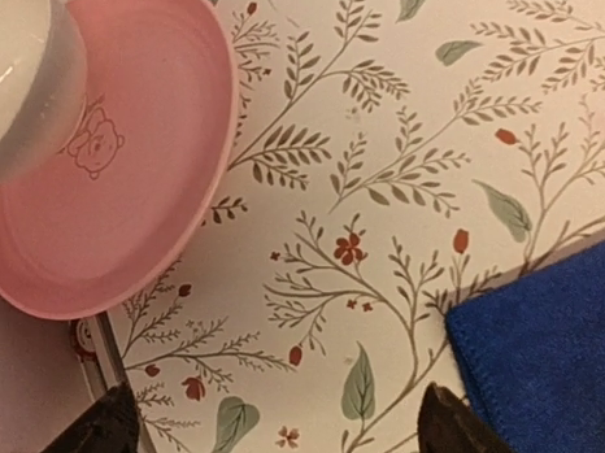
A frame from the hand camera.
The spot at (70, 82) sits 19.1 cm from the camera.
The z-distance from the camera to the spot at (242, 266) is 20.0 cm.
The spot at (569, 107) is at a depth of 17.1 cm.
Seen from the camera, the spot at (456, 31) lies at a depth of 19.1 cm.
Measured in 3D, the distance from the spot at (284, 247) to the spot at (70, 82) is 13.4 cm.
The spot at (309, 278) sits 19.1 cm from the camera.
